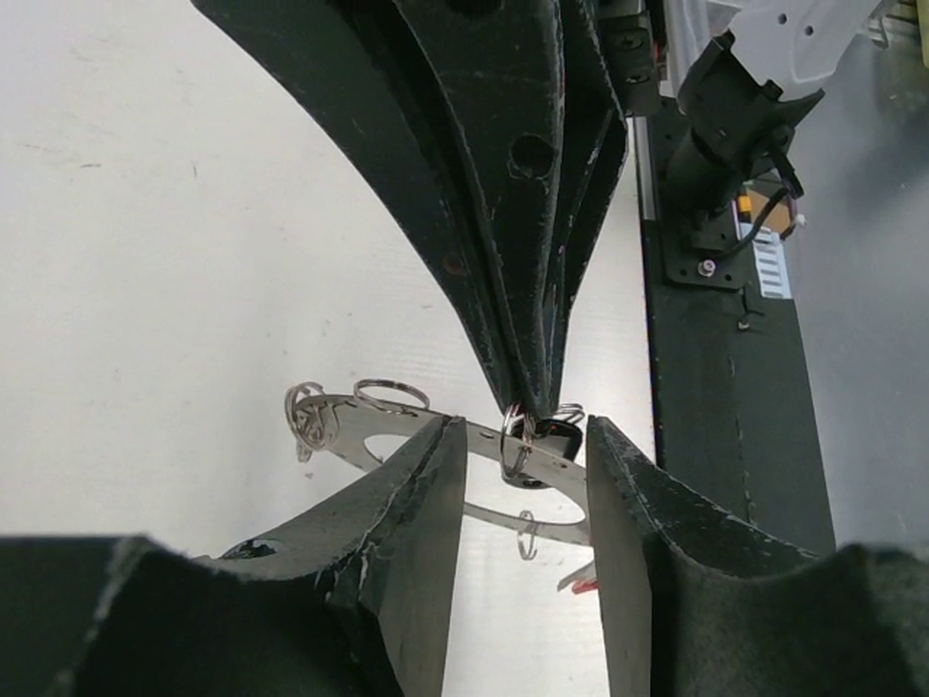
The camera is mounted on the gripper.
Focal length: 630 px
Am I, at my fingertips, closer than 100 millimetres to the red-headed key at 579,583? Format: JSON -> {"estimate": false}
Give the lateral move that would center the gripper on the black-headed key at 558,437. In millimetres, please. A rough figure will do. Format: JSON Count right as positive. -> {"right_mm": 9}
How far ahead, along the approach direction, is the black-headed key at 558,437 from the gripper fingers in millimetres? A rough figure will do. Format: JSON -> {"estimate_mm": 15}
